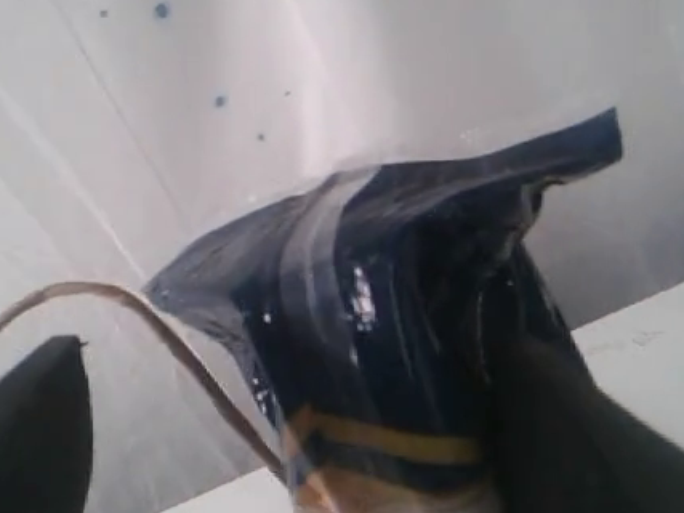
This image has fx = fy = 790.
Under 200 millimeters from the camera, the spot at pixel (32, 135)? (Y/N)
N.
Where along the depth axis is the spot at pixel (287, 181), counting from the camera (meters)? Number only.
0.597
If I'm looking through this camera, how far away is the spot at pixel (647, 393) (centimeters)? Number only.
52.3
